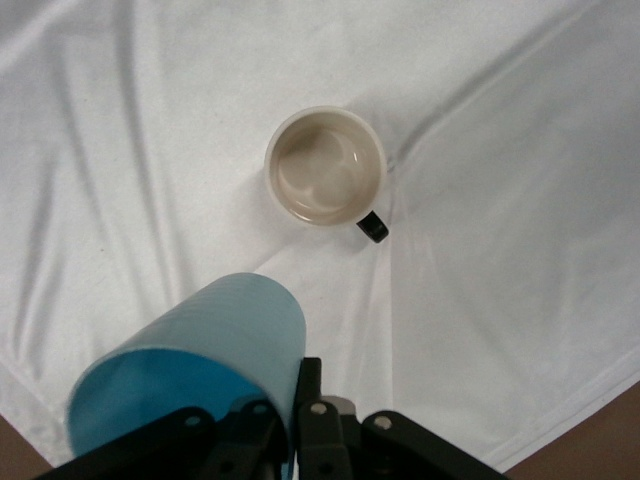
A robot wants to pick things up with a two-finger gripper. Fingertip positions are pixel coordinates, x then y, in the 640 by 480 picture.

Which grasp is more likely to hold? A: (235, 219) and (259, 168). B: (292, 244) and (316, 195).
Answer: B

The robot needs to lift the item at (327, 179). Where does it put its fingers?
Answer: [[315, 202], [340, 248]]

